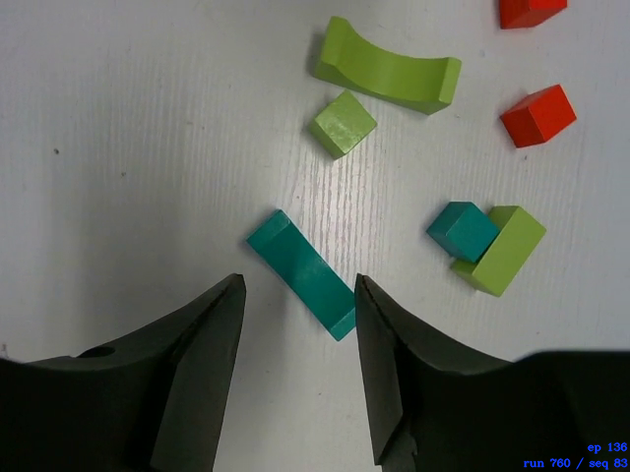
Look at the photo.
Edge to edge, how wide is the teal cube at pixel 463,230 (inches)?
about 1.4 in
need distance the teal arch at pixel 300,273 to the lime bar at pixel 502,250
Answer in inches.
about 4.6 in
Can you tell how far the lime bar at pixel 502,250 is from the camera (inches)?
about 8.7 in
